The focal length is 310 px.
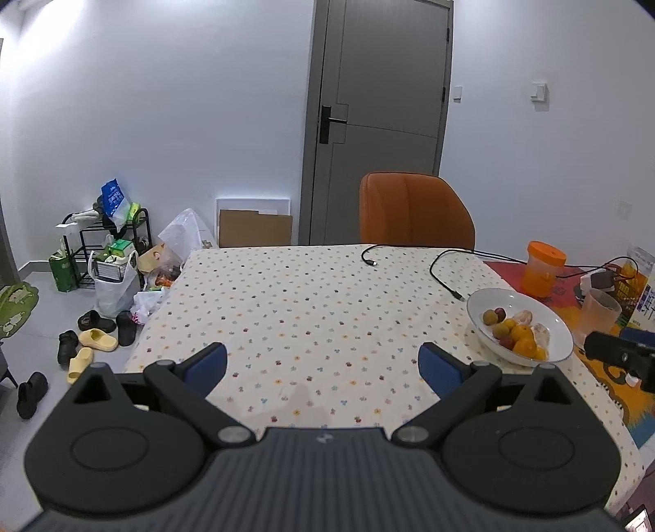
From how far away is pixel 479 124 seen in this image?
1348 mm

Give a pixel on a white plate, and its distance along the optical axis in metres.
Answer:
[545,311], 0.449 metres

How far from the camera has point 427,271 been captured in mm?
623

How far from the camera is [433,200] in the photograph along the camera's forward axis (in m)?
0.914

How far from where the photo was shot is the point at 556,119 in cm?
82.2

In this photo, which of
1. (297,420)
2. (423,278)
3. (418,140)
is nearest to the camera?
(297,420)

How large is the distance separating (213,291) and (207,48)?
1.629 meters

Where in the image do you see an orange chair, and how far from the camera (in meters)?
[414, 211], 0.905 meters

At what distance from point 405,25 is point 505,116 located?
89.4 cm

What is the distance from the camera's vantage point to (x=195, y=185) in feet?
5.527

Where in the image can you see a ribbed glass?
[599,315]

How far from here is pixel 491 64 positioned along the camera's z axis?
1129mm

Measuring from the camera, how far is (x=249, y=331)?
416 millimetres

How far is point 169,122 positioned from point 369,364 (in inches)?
70.44

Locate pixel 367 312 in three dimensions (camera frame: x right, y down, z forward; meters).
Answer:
(0.070, 0.063, 0.481)

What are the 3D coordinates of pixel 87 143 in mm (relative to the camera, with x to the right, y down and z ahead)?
(-1551, -846, 1406)

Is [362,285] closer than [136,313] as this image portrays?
Yes

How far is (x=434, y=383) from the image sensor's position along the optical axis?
11.5cm

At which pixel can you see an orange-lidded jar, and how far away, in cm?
(543, 272), 54.5 cm

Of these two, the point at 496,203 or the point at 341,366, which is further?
the point at 496,203

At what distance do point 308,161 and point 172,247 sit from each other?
0.936 metres
